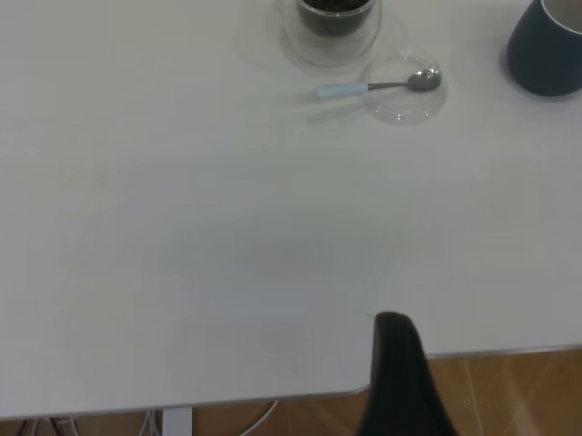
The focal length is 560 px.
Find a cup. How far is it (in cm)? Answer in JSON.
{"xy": [544, 49], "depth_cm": 52.7}
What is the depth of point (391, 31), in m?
0.61
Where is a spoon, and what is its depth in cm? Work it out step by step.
Location: (425, 81)
Opposite edges: (316, 88), (441, 79)
Span in the image = √((441 - 316)² + (88 - 79)²) = 125 px
Real span ≈ 13.1 cm
Distance = focal length · real span / span in the image = 560 · 13.1 / 125 = 58.7 cm
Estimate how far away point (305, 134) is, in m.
0.56
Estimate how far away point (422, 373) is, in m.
0.10
